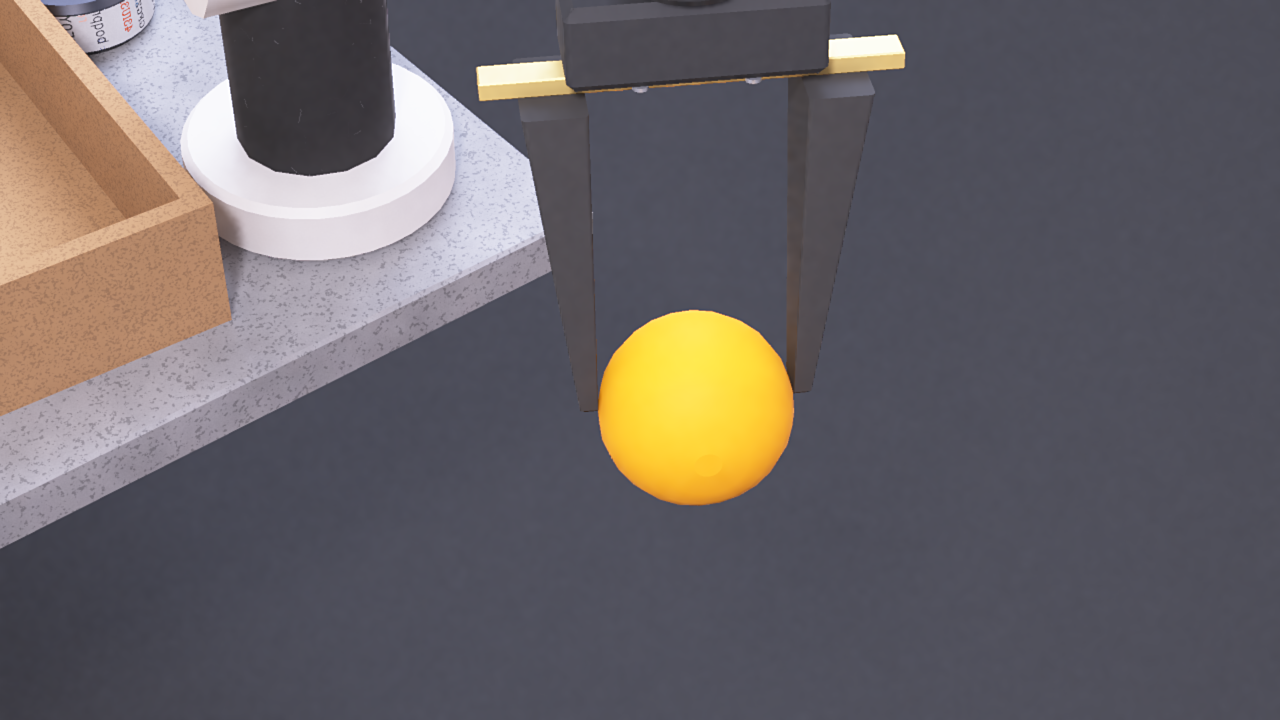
Of pixel (163,73) and pixel (1183,255), the more distant from the viewpoint is pixel (1183,255).
Seen from the camera, pixel (294,72) lies at a depth of 1028 mm.
The estimated depth of pixel (400,157) from the camera is 1085 mm.
The depth of pixel (167,247) is 993 mm.
Pixel (300,158) has a depth from the camera of 1065 mm.
The straight-line distance between pixel (300,158) and pixel (163,73) is 173 mm.
From the lens, pixel (99,159) is about 1093 mm away.
